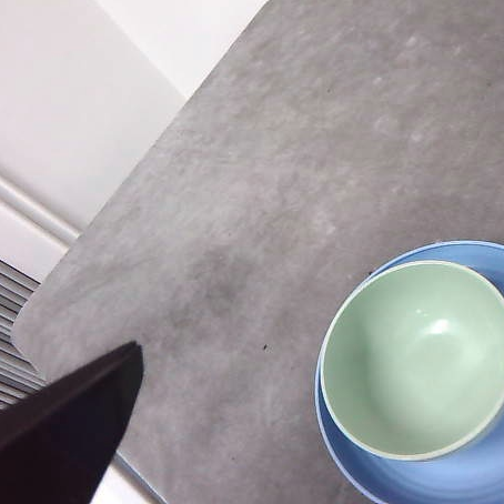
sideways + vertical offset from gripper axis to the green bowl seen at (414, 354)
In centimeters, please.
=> Move the gripper 6.7cm to the right and 15.0cm down.
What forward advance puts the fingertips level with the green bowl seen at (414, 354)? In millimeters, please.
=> Approximately 218mm.
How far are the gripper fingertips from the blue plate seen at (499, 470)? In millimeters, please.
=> Around 246mm, I'd say.
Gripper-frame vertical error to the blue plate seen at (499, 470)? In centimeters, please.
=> It's 17.6cm down in the gripper's frame.
